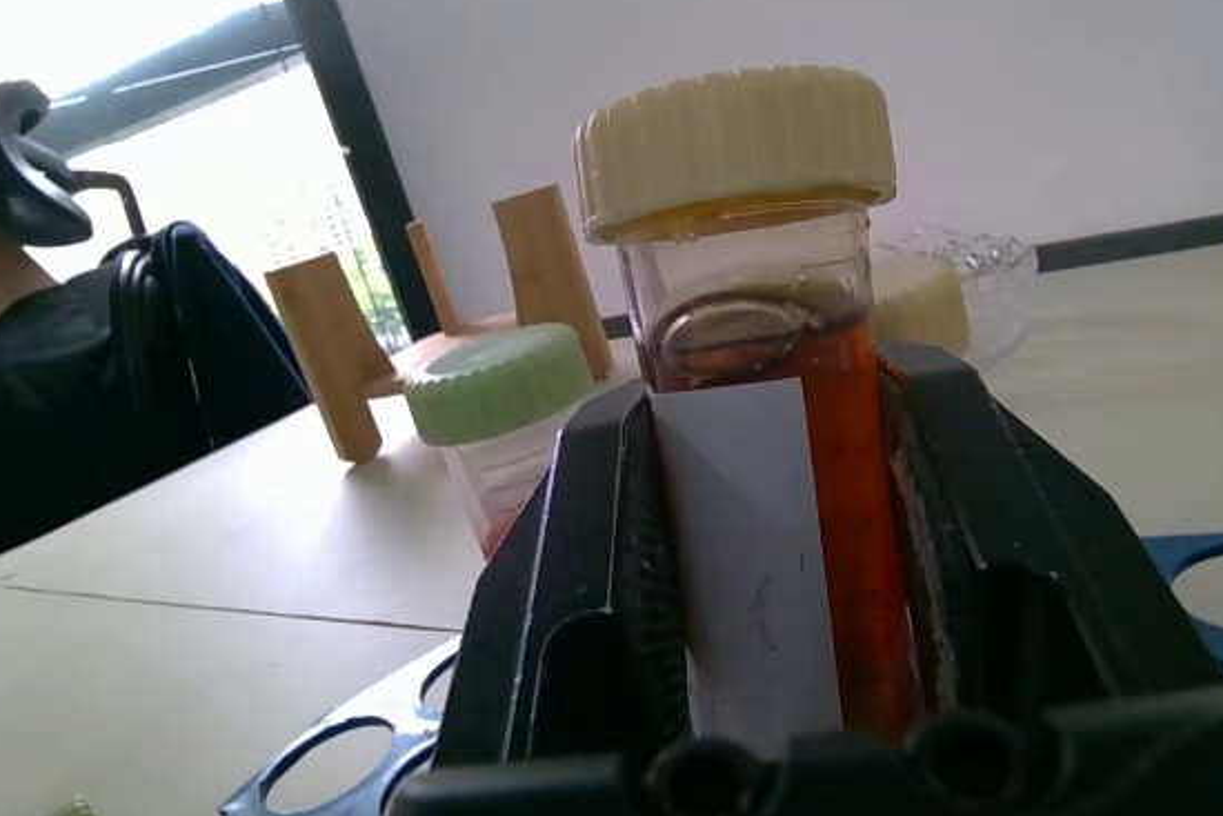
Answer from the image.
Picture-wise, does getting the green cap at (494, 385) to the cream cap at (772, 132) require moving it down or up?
up

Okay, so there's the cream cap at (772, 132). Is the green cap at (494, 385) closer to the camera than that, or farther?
farther

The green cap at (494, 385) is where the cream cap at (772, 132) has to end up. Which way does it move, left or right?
left

